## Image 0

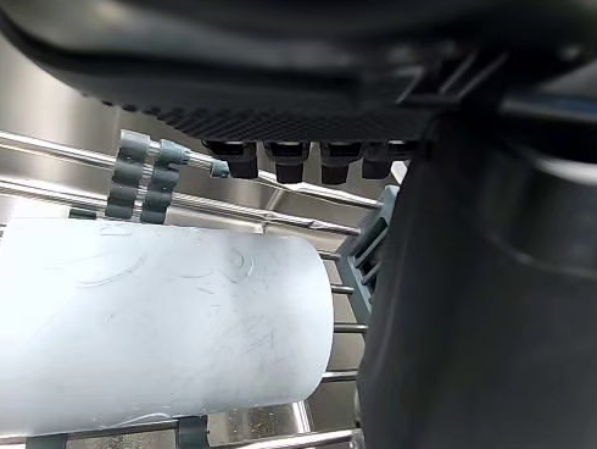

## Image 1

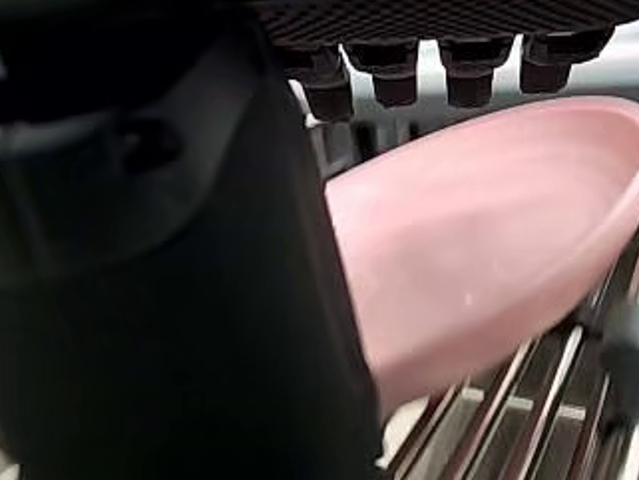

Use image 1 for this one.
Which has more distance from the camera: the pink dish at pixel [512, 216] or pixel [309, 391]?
The pink dish at pixel [512, 216].
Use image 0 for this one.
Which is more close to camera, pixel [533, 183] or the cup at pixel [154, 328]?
Pixel [533, 183].
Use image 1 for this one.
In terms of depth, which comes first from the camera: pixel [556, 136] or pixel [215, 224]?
Pixel [215, 224].
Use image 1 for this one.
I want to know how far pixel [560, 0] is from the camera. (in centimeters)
About 6.9 cm.
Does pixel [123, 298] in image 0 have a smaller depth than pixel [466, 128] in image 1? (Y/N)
Y.
